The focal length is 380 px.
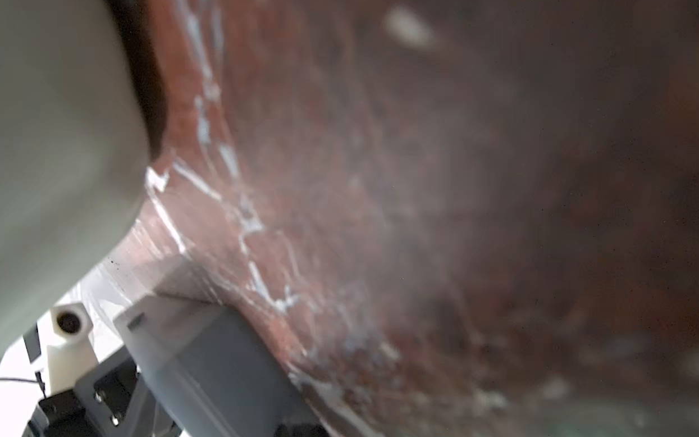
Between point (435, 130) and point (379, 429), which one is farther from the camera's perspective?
point (379, 429)

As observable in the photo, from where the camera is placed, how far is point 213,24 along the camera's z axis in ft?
0.115

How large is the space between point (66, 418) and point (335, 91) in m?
0.320

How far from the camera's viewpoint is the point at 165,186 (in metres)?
0.077

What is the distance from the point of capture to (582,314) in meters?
0.028

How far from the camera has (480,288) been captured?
0.108ft

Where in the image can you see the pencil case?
[209, 380]

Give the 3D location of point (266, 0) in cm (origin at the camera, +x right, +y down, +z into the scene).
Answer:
(-0.7, -1.6, 2.9)

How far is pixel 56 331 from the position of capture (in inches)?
10.96

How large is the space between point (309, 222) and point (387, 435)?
1.85 inches

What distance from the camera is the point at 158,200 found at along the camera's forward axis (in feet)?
0.287

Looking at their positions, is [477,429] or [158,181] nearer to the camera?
[477,429]

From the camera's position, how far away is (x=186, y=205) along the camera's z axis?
0.245 ft

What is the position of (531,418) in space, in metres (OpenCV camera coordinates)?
(0.017, 0.018, 0.039)

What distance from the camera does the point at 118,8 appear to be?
4.6 cm

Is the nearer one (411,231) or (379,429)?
(411,231)

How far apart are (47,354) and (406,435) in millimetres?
333

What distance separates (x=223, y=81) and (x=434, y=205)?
26 mm
